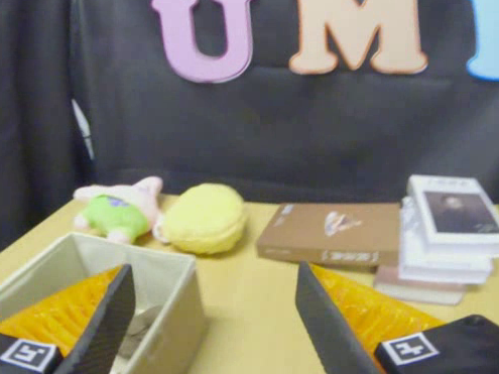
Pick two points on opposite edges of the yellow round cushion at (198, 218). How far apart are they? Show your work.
Real span ≈ 15.5 cm
Opposite edges: (162, 218), (246, 218)
Span in pixels = 246 - 162 = 84 px
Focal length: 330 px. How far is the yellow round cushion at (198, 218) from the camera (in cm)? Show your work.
Distance = focal length × real span / span in pixels = 330 × 15.5 / 84 = 60.9 cm
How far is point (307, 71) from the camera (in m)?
0.81
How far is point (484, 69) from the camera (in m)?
0.63
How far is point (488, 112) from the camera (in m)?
0.65
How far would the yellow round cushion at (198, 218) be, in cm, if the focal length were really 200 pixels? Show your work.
Distance = focal length × real span / span in pixels = 200 × 15.5 / 84 = 36.9 cm
